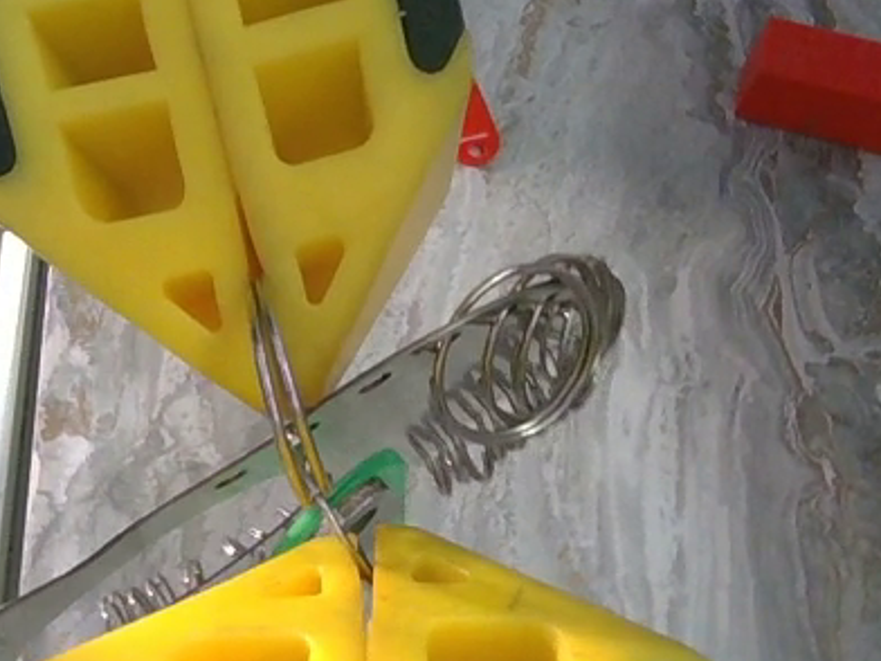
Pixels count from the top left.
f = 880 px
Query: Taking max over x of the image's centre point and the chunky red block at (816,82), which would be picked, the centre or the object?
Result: The object
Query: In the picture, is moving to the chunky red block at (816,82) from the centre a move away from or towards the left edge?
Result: Away from
